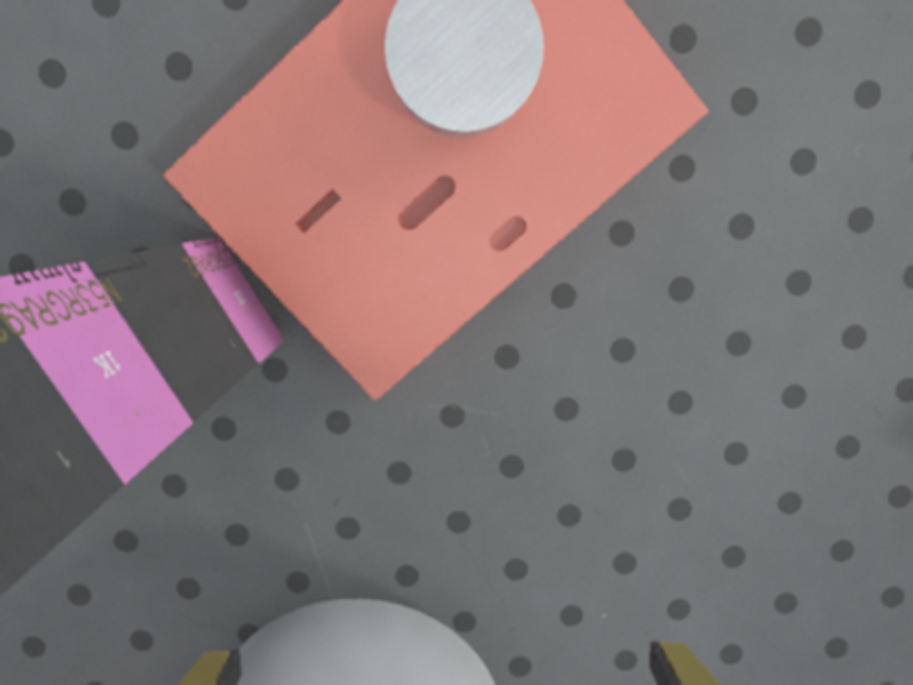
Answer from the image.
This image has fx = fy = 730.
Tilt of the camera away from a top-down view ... 12°
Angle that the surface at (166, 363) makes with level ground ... 90°
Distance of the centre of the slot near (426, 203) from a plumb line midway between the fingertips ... 9 cm
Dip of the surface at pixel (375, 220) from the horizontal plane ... 0°
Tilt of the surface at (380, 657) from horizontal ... 85°
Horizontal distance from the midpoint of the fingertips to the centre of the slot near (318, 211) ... 9 cm
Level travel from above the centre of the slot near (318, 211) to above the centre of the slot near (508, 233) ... 6 cm
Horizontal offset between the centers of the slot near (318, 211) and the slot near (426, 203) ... 3 cm
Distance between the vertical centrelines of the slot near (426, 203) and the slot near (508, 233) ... 3 cm
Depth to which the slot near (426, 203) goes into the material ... 1 cm
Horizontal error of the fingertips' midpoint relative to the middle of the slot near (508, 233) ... 8 cm
